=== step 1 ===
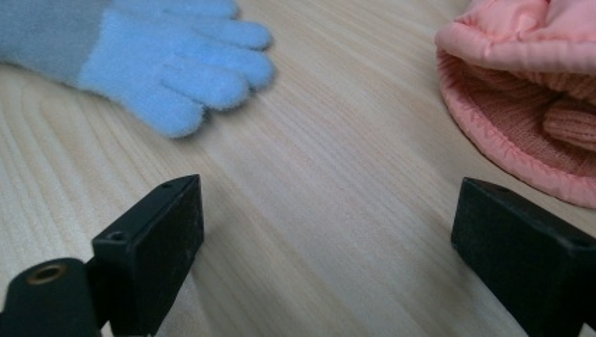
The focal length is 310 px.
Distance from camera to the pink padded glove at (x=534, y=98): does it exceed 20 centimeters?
No.
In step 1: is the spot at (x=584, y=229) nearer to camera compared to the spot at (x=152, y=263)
No.
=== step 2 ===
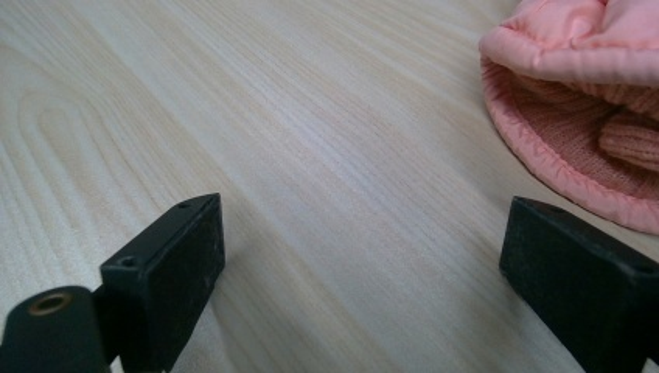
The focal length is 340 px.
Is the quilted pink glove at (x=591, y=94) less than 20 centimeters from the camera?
Yes.
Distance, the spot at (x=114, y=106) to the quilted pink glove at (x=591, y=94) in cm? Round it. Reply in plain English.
That's roughly 16 centimeters.
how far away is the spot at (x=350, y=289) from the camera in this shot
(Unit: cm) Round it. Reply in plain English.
Roughly 10 centimeters from the viewpoint.
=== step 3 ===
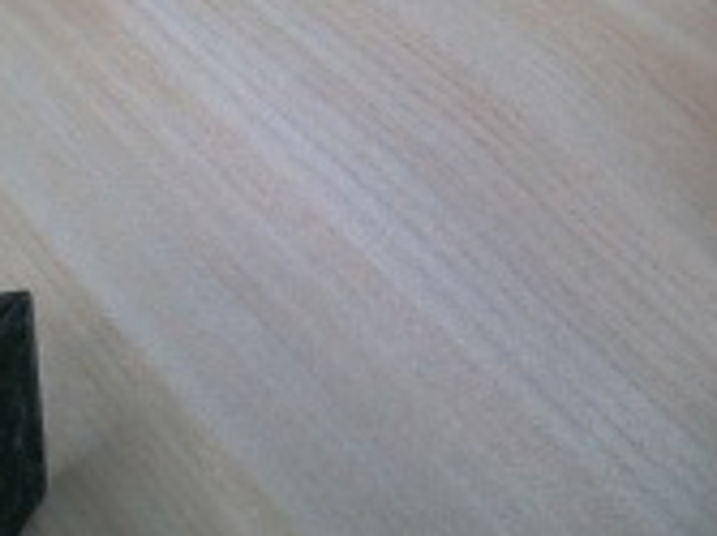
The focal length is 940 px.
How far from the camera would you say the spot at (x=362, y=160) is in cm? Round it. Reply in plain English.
It's roughly 12 centimeters from the lens.
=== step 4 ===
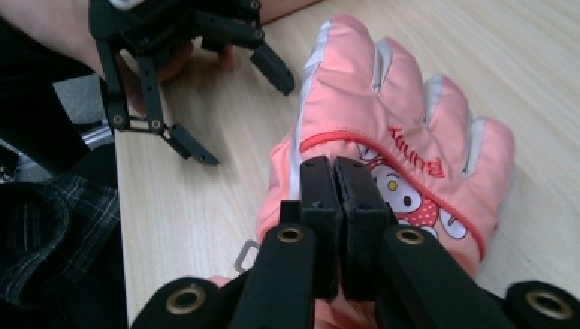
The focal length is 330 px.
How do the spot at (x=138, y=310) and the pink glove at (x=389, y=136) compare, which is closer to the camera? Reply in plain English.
The pink glove at (x=389, y=136) is closer.
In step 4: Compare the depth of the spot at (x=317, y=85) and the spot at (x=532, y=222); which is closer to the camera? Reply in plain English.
The closer one is the spot at (x=317, y=85).
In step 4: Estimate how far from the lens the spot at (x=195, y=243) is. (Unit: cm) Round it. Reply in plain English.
Estimated at 21 centimeters.
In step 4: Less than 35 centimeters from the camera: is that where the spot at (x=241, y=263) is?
Yes.
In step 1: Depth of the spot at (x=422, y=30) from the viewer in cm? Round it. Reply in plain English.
Depth: 15 centimeters.
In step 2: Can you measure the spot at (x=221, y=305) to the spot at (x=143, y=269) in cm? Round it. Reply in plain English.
Approximately 5 centimeters.
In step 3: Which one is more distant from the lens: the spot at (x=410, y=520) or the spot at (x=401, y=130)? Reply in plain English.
The spot at (x=401, y=130) is further away.
